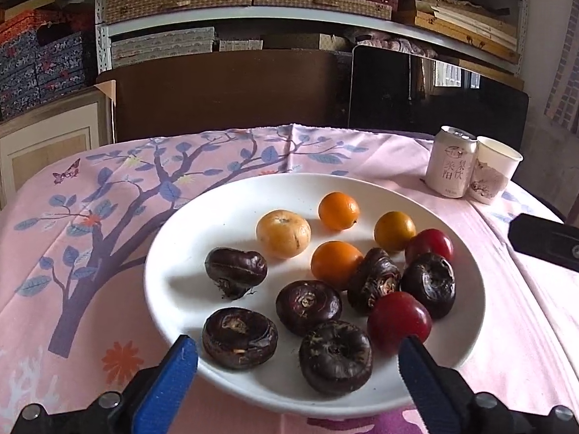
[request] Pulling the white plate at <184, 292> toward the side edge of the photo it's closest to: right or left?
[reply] Left.
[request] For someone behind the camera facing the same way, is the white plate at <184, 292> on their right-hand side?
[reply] No.
